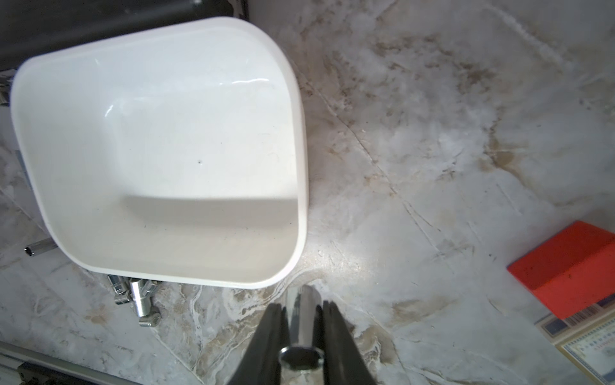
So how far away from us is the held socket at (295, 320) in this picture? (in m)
approx. 0.081 m
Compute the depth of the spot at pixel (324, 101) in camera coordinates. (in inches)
approx. 7.1 in
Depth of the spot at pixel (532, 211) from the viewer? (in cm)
approx. 16.5 cm
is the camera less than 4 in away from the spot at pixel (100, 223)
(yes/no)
no
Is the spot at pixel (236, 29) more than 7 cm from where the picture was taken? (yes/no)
yes
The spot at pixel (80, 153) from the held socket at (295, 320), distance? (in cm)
approx. 26.6 cm
